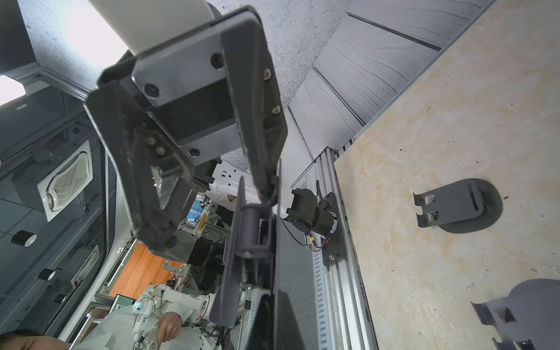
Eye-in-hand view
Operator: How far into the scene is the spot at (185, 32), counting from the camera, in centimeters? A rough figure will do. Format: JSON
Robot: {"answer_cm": 9}
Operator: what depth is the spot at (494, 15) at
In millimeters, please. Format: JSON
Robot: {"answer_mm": 377}
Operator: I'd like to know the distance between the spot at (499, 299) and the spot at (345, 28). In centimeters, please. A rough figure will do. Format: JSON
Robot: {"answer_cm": 55}
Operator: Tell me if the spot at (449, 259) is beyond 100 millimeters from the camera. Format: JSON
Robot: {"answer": true}
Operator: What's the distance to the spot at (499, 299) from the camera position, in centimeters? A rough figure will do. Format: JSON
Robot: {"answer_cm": 23}
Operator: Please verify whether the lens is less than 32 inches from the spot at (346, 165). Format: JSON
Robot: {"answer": true}
